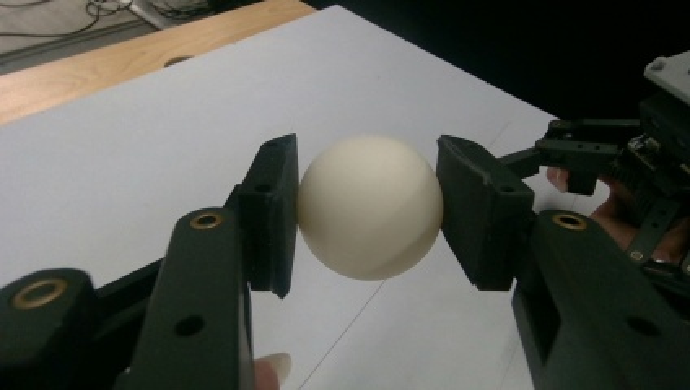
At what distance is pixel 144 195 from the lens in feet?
0.831

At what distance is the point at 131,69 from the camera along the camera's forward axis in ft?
1.258

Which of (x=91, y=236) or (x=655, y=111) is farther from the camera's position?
(x=91, y=236)

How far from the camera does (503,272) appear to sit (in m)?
0.087

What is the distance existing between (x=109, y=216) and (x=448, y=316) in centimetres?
23.9

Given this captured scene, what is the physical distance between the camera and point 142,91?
1.075 feet

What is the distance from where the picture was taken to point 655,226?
198 mm

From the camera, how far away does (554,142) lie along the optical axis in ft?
0.847

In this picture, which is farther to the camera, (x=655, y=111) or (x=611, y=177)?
(x=611, y=177)

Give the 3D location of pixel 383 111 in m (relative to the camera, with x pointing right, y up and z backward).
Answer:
(0.041, 0.089, -0.375)

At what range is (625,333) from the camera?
0.167 feet

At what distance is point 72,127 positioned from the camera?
28.5cm

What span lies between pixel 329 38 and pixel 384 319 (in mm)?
370

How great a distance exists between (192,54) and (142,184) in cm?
23.0

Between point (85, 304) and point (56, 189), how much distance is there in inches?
9.58

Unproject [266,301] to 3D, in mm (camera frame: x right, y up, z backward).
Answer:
(-49, -66, -221)
